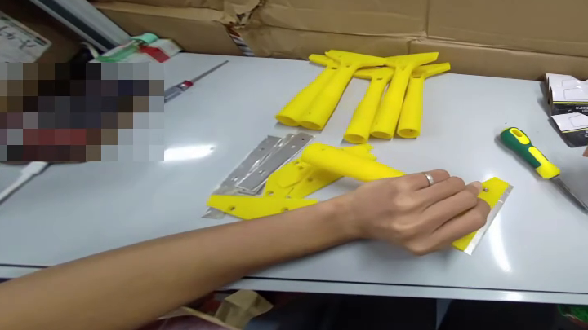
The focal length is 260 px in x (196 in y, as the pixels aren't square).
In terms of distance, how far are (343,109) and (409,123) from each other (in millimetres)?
111

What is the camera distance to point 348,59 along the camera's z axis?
1.309 feet

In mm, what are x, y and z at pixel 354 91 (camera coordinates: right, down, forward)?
(72, -140, 392)

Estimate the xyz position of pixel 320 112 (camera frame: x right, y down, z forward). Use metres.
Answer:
(0.026, -0.086, 0.359)

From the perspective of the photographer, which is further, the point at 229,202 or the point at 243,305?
the point at 243,305

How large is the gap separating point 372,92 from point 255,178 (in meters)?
0.191

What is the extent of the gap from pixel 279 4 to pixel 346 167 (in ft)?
1.128

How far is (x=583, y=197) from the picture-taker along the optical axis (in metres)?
0.183

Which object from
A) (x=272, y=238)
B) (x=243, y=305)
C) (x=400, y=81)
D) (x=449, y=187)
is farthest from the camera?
(x=243, y=305)

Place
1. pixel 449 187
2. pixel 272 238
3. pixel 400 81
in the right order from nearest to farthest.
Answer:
pixel 449 187
pixel 272 238
pixel 400 81

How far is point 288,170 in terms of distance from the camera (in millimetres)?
337

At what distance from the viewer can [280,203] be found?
0.324 meters

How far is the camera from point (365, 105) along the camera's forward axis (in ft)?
1.104

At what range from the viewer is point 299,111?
363mm

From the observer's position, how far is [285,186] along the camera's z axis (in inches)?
12.97

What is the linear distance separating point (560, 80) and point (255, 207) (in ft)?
1.454

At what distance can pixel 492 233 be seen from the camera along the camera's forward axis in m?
0.213

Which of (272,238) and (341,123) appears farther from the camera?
(341,123)

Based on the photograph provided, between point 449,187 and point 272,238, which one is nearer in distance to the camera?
point 449,187

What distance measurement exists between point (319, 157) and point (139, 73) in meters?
0.329

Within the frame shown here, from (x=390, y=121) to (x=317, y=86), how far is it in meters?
0.126

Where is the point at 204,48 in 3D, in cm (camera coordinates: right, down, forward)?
(-13.0, -24.9, 53.9)

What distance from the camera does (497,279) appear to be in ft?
0.646
